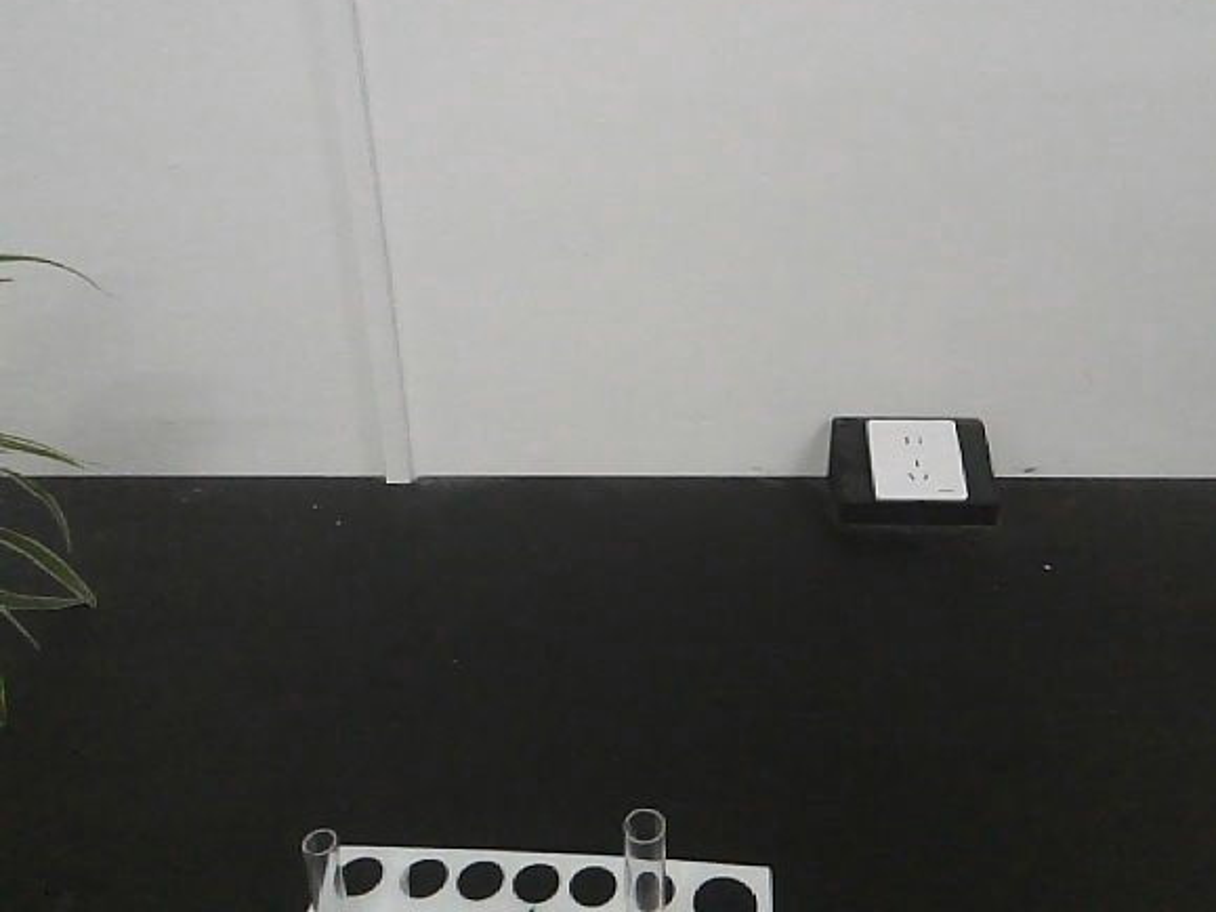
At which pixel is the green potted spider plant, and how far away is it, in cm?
(80, 597), 86.1 cm
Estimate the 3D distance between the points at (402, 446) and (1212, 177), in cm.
79.6
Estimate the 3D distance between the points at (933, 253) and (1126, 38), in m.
0.236
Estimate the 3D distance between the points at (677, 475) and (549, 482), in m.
0.130
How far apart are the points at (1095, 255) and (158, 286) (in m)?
0.884
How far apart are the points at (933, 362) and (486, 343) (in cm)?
43.1
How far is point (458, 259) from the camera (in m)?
0.955
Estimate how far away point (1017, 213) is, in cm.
94.2
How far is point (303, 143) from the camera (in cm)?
92.2
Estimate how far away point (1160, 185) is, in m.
0.930
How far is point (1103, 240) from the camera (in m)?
0.957
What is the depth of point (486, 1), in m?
0.865
